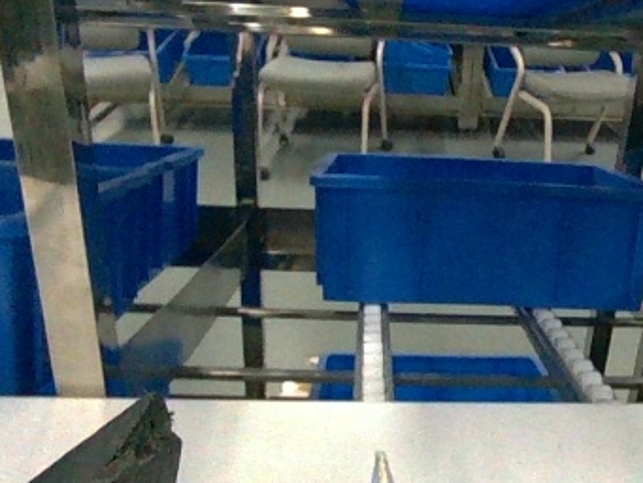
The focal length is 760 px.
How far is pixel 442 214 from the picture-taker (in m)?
0.978

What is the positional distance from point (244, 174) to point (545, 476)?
85.9 cm

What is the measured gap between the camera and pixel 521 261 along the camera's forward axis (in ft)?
3.256

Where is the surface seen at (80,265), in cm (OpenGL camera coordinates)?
(-16.6, -1.7, -55.6)

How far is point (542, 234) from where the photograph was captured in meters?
0.980

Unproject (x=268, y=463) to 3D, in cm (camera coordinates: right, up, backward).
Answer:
(-3.5, -15.2, -52.7)

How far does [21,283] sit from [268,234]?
0.699 metres

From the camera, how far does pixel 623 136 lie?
1.222m

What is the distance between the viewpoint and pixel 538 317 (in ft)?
3.244

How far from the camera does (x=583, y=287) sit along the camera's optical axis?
99.9cm

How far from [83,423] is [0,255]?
0.168m

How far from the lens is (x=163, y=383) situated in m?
0.831

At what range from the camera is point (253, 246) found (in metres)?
1.308

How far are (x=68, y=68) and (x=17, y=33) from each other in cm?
3.5

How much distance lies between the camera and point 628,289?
0.996 metres

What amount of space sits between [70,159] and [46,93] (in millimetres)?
44

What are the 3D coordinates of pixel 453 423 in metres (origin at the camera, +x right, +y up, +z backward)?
(0.099, -0.137, -0.561)
